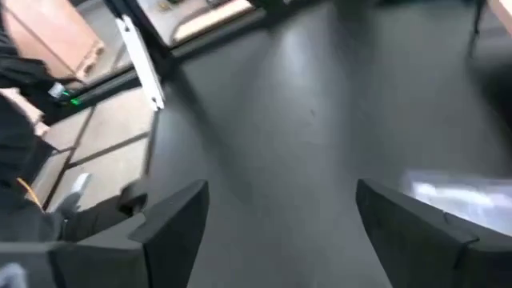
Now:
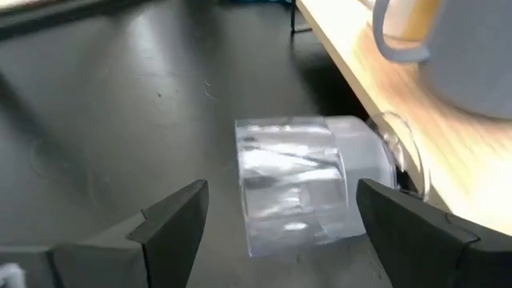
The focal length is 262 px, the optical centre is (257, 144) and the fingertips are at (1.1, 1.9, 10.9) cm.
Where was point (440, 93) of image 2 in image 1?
out of view
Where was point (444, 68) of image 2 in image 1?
out of view
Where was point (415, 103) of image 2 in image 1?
out of view
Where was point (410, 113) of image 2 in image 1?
out of view
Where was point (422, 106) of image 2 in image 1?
out of view
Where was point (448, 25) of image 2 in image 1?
out of view
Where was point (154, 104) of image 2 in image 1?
[301, 122]
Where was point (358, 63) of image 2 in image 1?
out of view
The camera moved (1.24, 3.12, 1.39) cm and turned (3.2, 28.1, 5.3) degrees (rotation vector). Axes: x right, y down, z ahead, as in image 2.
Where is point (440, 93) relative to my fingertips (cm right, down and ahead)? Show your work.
Match in image 1: out of view, so can't triangulate
Estimated depth ≈ 15.9 cm
Right of the camera ≈ 11.3 cm
Down from the camera ≈ -3.2 cm
From the fingertips = (right, down, depth) - fingertips = (11.3, -3.2, 15.9) - (1.1, 1.9, 10.9) = (10.2, -5.1, 5.0) cm
Between the fingers? no
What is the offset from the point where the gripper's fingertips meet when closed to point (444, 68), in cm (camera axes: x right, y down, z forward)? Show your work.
Match in image 1: out of view, so can't triangulate
Estimated depth ≈ 14.9 cm
Right of the camera ≈ 10.8 cm
Down from the camera ≈ -4.4 cm
From the fingertips = (right, down, depth) - fingertips = (10.8, -4.4, 14.9) - (1.1, 1.9, 10.9) = (9.7, -6.3, 4.0) cm
Between the fingers? no
